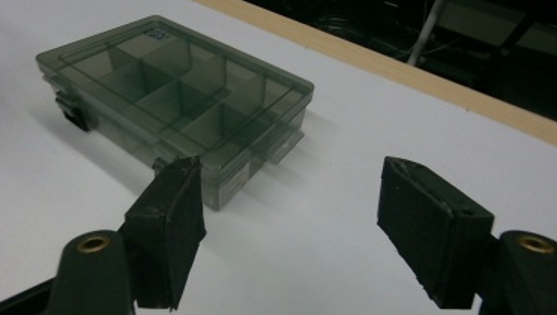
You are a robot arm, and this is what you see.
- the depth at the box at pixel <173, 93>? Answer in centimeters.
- Maybe 27.7 centimeters.
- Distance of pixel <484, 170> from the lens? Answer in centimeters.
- About 30.1 centimeters from the camera.
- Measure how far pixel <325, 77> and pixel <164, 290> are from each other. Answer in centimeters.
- Estimated: 34.2 centimeters.
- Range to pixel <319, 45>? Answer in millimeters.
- It's 474 millimeters away.
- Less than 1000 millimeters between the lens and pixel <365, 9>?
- No
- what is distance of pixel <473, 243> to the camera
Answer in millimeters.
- The camera is 69 millimeters from pixel <473, 243>.
